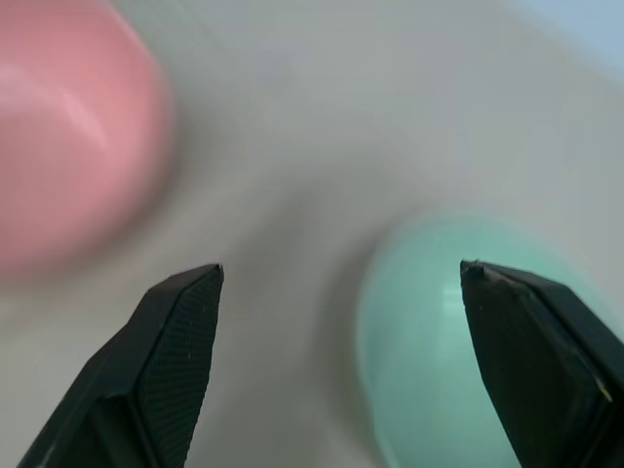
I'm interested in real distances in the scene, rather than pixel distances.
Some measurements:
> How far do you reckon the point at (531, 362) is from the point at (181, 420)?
6.6 cm
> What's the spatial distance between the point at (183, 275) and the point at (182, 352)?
2.2 cm
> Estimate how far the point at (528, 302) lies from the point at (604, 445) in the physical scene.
2.4 cm
